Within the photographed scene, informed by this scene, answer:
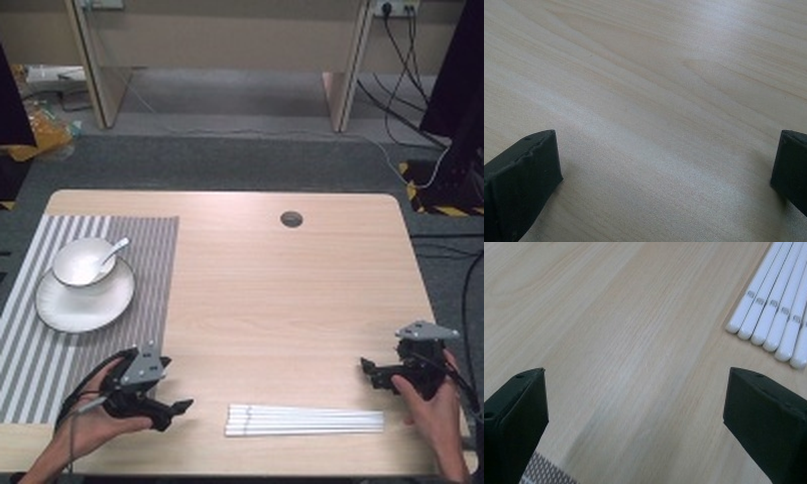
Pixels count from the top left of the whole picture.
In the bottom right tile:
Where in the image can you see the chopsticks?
[783,292]

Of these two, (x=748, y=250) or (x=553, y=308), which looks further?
(x=748, y=250)

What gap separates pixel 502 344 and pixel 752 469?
16.0 centimetres

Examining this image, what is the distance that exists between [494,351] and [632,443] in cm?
10.4

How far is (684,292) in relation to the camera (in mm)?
183

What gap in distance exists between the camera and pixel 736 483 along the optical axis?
12.2cm

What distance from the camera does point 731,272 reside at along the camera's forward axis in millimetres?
196

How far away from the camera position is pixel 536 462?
0.118 metres

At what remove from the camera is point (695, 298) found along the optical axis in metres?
0.180

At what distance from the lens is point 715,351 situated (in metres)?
0.158

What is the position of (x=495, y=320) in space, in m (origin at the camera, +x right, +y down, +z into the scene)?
(-0.103, -0.029, 0.160)

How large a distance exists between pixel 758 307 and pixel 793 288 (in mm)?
34

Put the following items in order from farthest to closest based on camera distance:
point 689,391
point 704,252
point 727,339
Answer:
point 704,252
point 727,339
point 689,391

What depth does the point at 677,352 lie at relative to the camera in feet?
0.513

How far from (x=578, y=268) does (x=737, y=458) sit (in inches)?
6.60

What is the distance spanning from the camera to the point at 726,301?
0.590 feet

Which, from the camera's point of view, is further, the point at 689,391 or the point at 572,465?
the point at 689,391

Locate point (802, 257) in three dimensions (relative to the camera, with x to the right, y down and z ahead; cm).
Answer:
(11.9, -8.1, 20.3)
